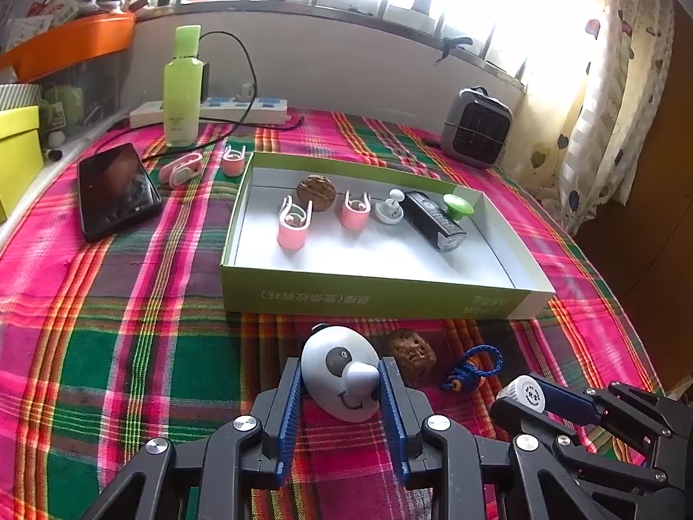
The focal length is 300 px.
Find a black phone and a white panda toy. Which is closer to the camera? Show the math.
Black phone: pixel (118, 197), depth ≈ 19.6 cm
White panda toy: pixel (338, 362), depth ≈ 11.2 cm
Compare the depths: 11.2 < 19.6
Closer to the camera: white panda toy
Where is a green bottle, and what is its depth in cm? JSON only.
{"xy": [183, 75], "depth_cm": 23.1}
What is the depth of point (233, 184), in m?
0.249
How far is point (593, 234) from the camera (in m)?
0.777
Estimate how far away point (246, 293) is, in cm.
15.0
